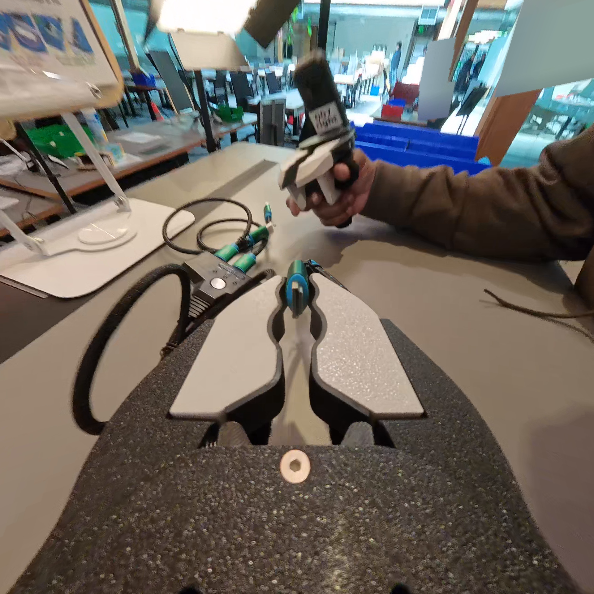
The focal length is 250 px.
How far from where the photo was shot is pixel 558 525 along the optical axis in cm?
16.6

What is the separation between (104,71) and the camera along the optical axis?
0.346 m

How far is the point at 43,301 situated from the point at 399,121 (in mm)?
3837

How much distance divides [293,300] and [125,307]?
3.60 inches

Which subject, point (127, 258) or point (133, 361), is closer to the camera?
point (133, 361)

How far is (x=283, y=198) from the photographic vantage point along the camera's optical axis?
19.69 inches

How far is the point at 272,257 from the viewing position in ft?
1.183

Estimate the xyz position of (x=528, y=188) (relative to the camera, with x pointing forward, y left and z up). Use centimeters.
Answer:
(32.2, -29.9, 14.0)

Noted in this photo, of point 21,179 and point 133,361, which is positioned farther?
point 21,179

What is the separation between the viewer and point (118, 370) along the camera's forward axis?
0.226m

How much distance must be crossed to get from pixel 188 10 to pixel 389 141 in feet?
1.576

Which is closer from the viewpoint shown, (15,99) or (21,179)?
(15,99)

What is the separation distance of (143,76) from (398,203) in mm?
5704

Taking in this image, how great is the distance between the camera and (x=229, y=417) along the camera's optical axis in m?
0.064

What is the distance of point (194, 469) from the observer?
0.161 ft

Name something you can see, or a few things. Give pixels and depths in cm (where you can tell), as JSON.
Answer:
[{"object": "braided cable", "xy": [324, 273]}, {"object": "black switch box", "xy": [212, 282], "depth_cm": 26.9}, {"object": "grey bench", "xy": [418, 321], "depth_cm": 28.7}]

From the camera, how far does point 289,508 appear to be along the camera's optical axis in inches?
1.74

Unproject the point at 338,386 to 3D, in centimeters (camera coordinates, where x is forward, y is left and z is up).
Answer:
(7.0, -1.2, -2.5)
